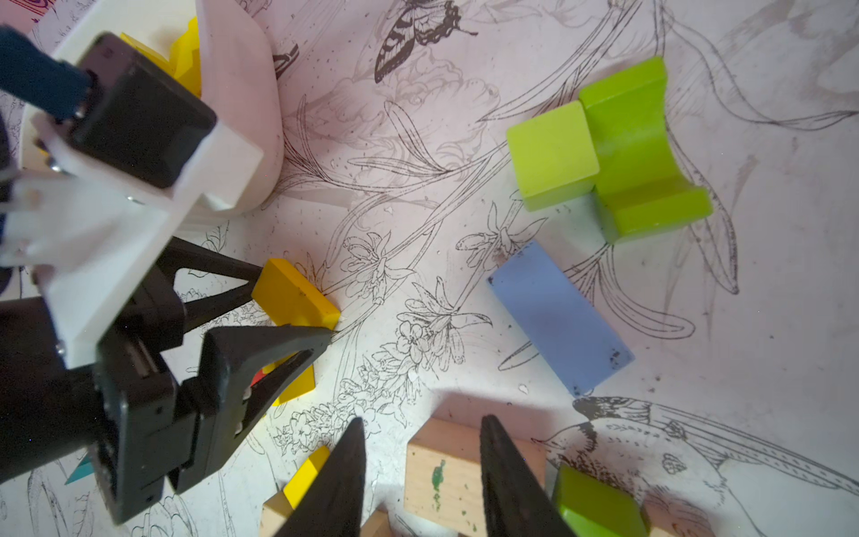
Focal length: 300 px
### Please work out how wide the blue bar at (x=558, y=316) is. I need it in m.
0.029 meters or so.

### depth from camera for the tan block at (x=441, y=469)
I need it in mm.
Around 134 millimeters.

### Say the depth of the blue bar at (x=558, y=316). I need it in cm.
Roughly 13.1 centimeters.

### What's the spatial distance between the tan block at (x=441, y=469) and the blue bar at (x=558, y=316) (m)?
0.081 meters

